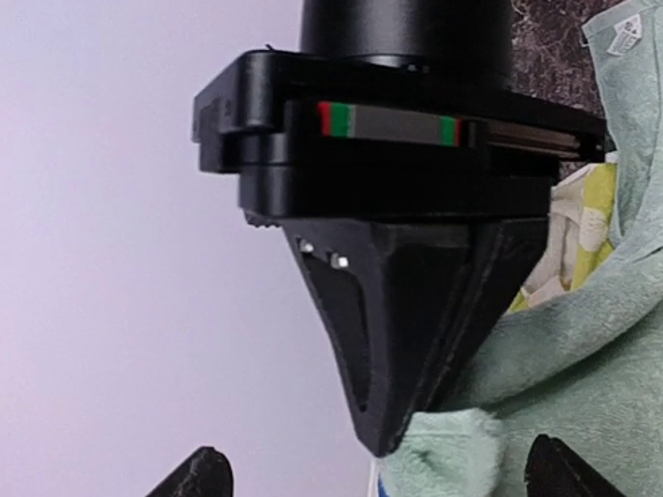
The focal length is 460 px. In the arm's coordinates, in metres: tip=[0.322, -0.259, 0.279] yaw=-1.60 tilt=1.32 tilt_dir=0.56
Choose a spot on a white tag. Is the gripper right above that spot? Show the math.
White tag: at (628, 30)
Where the gripper would land: (467, 464)
Gap right in the picture ≈ -0.006 m, ignoring height (the point only appears right of the landing spot because of the viewpoint)
Gap up in the picture ≈ 0.314 m
Picture right, in the arm's axes = (cos(yaw), sin(yaw)) = (cos(-1.60), sin(-1.60)) = (-0.029, -1.000)
Picture up, in the arm's axes = (-sin(yaw), cos(yaw)) = (1.000, -0.029)
Move = gap right × picture right + gap up × picture up = -0.006 × (-0.029, -1.000) + 0.314 × (1.000, -0.029) = (0.314, -0.003) m
Goal = tip + move = (0.322, -0.259) + (0.314, -0.003) = (0.636, -0.262) m
Length of the move = √(0.314² + (-0.003)²) = 0.314 m
Lined up (within 0.02 m)? 0.314 ≥ 0.02, so no
